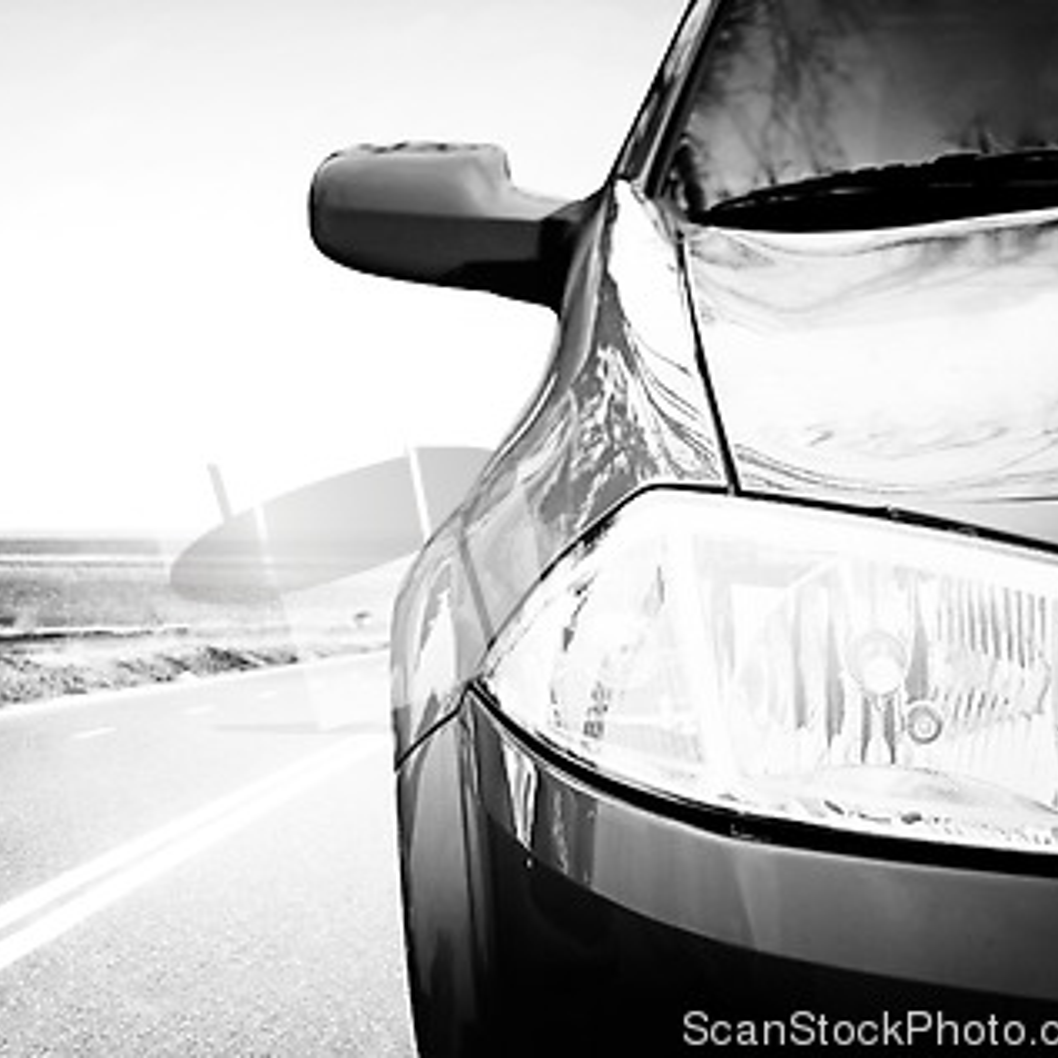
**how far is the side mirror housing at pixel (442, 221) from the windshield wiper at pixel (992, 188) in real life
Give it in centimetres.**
Around 49 cm.

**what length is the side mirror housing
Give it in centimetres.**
Around 24 cm.

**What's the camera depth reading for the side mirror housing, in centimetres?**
Around 222 cm.

